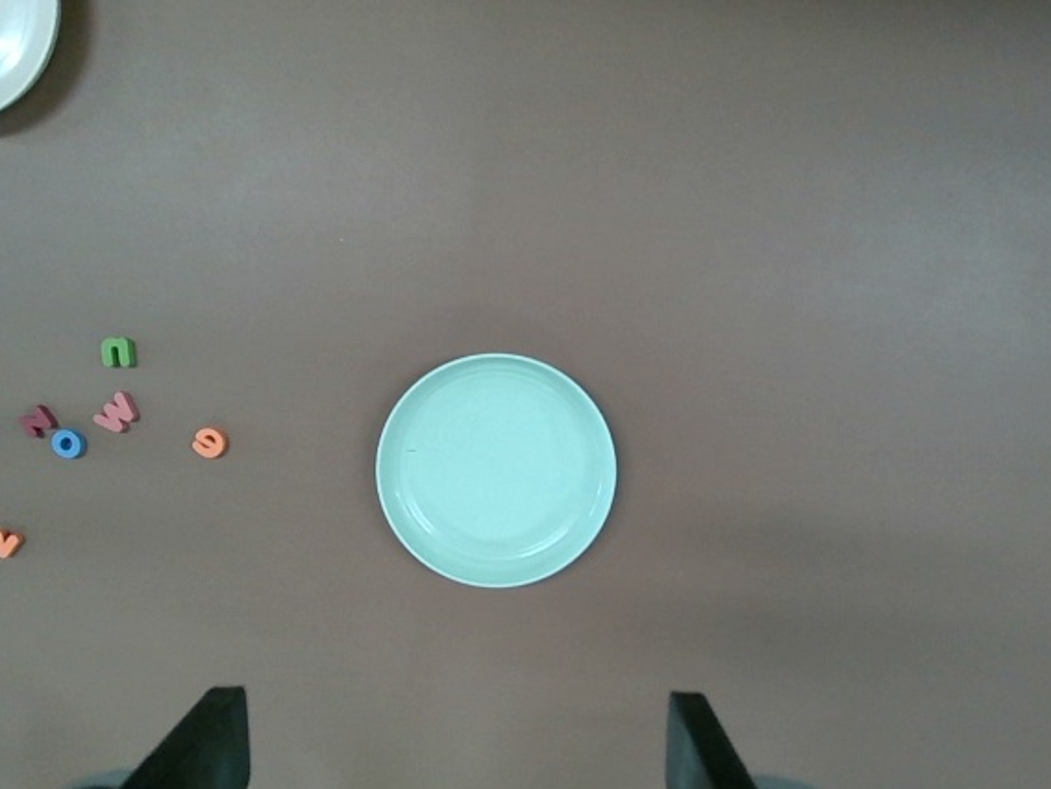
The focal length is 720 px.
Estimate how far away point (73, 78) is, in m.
0.565
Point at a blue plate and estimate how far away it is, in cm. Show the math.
Position in the image: (496, 467)
Opposite edges: (376, 470), (615, 470)
Size in the image = 615 - 376 = 239 px
Real size ≈ 19.9 cm
Depth = focal length × real size / size in the image = 720 × 19.9 / 239 = 59.9 cm
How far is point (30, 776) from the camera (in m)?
0.695
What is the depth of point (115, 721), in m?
0.681
